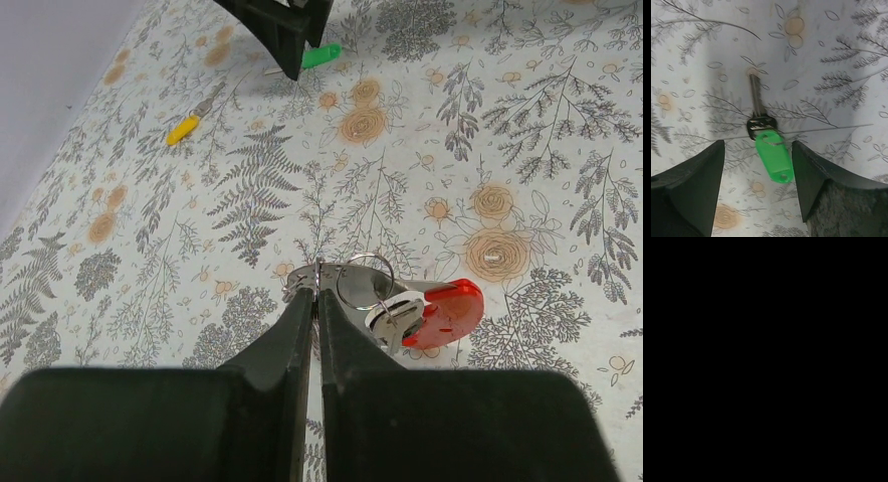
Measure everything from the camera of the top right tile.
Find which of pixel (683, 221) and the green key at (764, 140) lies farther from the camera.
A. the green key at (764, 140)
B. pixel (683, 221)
A.
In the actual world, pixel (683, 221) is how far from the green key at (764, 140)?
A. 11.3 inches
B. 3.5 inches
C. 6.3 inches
B.
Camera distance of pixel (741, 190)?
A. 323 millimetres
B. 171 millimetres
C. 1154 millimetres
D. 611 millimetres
B.
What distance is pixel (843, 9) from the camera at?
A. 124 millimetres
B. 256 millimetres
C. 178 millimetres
A.
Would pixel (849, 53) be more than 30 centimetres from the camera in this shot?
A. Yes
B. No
B.
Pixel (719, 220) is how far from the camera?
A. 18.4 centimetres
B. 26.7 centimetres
A.
